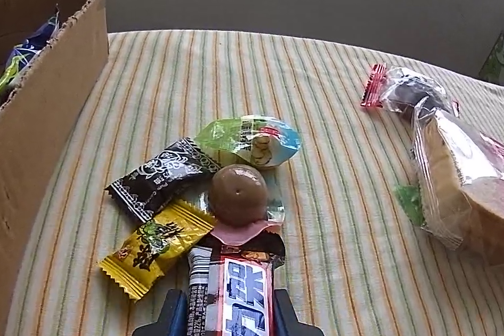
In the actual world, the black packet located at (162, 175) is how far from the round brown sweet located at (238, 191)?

3.5 cm.

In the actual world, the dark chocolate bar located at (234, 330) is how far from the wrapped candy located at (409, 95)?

19.4 cm.

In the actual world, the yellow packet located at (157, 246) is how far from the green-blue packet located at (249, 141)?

6.3 cm.

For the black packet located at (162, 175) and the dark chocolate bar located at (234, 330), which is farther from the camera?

The black packet.

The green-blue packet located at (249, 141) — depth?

14.8 cm.

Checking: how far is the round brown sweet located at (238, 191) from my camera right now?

13.6 cm.

